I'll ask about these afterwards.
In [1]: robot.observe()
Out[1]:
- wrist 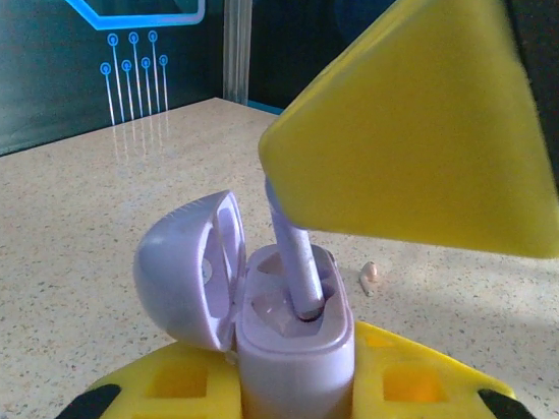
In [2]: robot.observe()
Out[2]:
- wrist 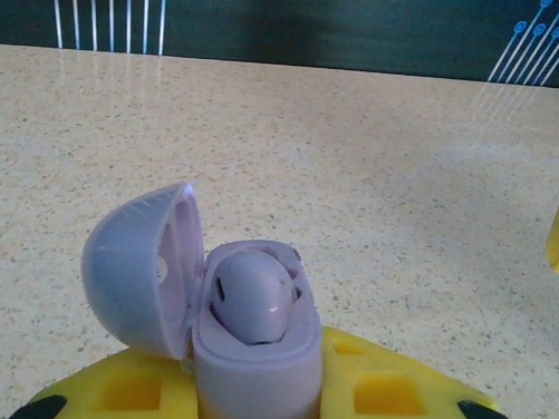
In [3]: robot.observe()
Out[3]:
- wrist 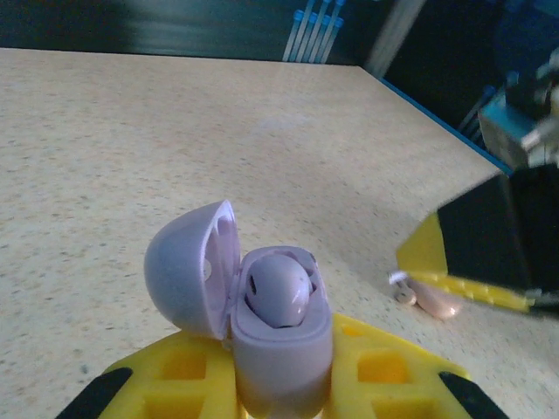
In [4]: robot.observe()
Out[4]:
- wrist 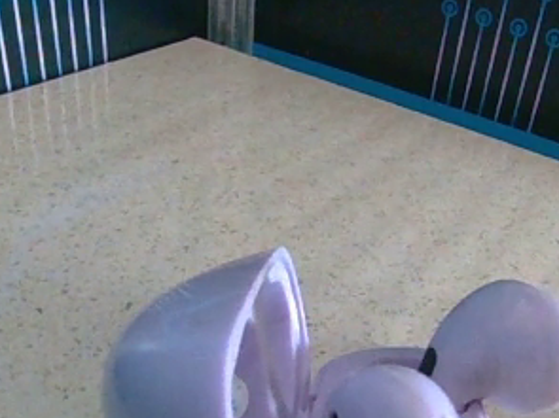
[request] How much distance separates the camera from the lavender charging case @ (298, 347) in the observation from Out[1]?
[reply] 6.0 cm
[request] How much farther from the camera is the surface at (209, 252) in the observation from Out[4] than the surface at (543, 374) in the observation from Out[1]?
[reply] 20.9 cm
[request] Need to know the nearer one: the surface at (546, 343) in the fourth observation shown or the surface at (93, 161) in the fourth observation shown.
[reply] the surface at (546, 343) in the fourth observation shown
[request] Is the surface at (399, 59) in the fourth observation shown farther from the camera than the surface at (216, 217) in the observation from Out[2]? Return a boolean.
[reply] true
